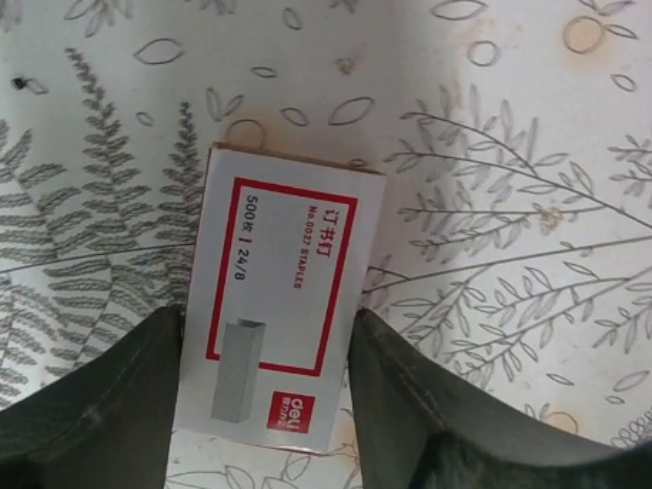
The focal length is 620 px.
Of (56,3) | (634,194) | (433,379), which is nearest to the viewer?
(433,379)

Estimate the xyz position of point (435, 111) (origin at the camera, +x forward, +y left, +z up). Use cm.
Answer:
(14.4, -2.5, 3.0)

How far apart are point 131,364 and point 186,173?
5.5cm

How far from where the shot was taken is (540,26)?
14.2cm

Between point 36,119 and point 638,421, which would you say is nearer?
point 36,119

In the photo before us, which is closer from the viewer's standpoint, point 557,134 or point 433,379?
point 433,379

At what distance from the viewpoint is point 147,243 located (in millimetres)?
145

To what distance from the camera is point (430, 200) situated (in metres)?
0.149

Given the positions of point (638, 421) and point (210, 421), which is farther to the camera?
point (638, 421)

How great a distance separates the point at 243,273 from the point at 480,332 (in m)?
0.062

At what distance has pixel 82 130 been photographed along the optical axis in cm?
13.8

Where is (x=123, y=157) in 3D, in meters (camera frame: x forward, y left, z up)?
(0.140, 0.047, 0.020)

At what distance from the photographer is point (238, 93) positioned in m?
0.139

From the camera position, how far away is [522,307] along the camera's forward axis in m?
0.157

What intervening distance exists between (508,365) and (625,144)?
0.195 feet

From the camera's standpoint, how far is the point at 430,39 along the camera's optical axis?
14.0 cm

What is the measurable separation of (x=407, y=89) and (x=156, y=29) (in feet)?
0.190

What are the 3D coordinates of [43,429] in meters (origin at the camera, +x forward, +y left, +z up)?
(0.073, 0.035, -0.023)

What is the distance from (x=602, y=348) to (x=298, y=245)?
0.083 meters

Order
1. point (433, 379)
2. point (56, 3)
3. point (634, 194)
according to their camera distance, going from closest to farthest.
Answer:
point (433, 379) < point (56, 3) < point (634, 194)

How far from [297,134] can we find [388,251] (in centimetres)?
3.5

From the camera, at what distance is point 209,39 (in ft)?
0.446

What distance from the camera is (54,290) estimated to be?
146mm
